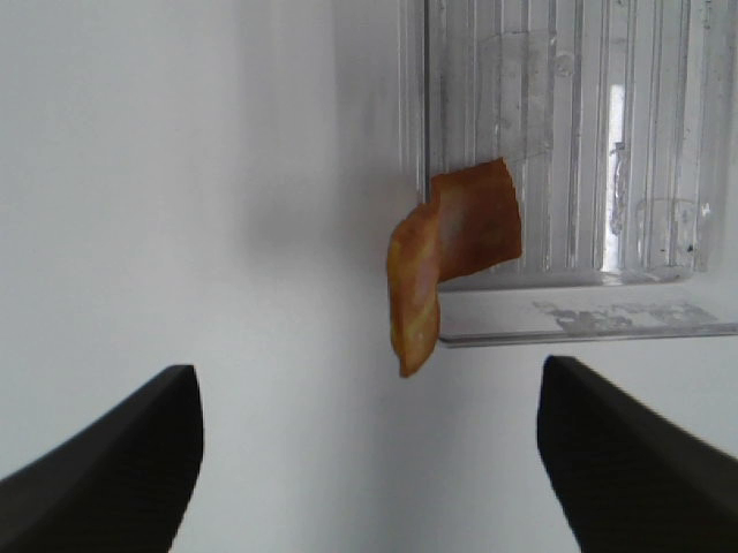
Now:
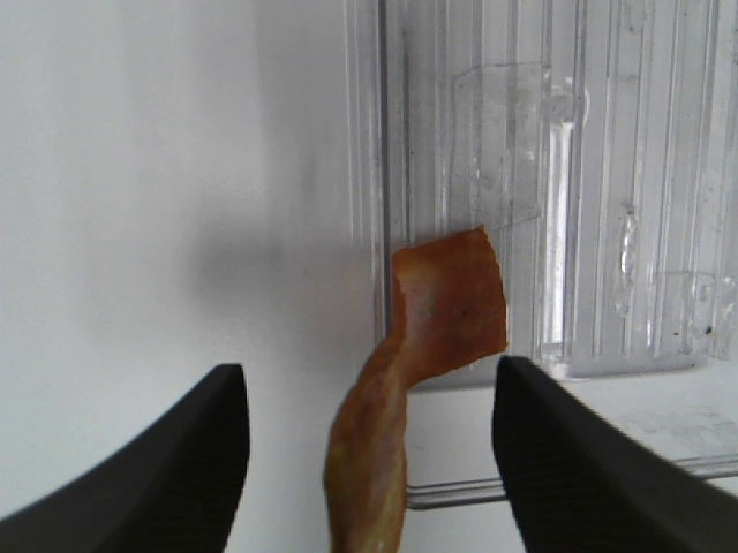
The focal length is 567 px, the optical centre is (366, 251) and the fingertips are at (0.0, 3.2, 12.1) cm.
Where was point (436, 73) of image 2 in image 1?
[466, 38]
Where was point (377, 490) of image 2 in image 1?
[419, 294]
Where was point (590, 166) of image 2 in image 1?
[588, 111]
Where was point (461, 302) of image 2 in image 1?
[485, 218]
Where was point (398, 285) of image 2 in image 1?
[435, 203]
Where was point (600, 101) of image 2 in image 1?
[595, 60]
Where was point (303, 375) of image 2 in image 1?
[362, 275]
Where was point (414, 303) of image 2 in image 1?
[448, 218]
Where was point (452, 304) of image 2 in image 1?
[478, 220]
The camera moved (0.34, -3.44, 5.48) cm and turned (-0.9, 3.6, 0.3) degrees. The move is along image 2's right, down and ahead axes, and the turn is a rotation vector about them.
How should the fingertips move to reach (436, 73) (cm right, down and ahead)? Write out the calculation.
In image 1: (466, 38)
Lens distortion: small
Corrected for the turn = (466, 38) rotated by (0.9, -3.6, -0.3) degrees = (429, 29)
Disparity in y = 29 − 73 = -44 px
Pixels from centre = 29 − 251 = -222 px
Depth = (focal length × move down − pixels from centre × move ahead) ÷ disparity = (567 × (-3.44) − (-222) × 5.48) ÷ (-44) = (-1950.48 − (-1216.56)) ÷ (-44) = -733.92 ÷ (-44) = 16.7 cm
Right of the camera = (x − centre x) × depth ÷ focal length = (436 − 366) × 16.7 ÷ 567 = 2.1 cm
Down from the camera = (y − centre y) × depth ÷ focal length = (73 − 251) × 16.7 ÷ 567 = -5.2 cm
Offset = (right, down, depth) − fingertips = (2.1, -5.2, 16.7) − (0.0, 3.2, 12.1) = (2.1, -8.4, 4.6) cm
Would closing now pinch that exact spot? no
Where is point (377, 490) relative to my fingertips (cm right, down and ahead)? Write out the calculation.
In image 1: (419, 294)
Lens distortion: small
Corrected for the turn = (419, 294) rotated by (0.9, -3.6, -0.3) degrees = (383, 285)
Disparity in y = 285 − 490 = -205 px
Pixels from centre = 285 − 251 = 34 px
Depth = (focal length × move down − pixels from centre × move ahead) ÷ disparity = (567 × (-3.44) − 34 × 5.48) ÷ (-205) = (-1950.48 − 186.32) ÷ (-205) = -2136.8 ÷ (-205) = 10.4 cm
Right of the camera = (x − centre x) × depth ÷ focal length = (377 − 366) × 10.4 ÷ 567 = 0.2 cm
Down from the camera = (y − centre y) × depth ÷ focal length = (490 − 251) × 10.4 ÷ 567 = 4.4 cm
Offset = (right, down, depth) − fingertips = (0.2, 4.4, 10.4) − (0.0, 3.2, 12.1) = (0.2, 1.2, -1.7) cm
Would closing now pinch that exact spot? yes
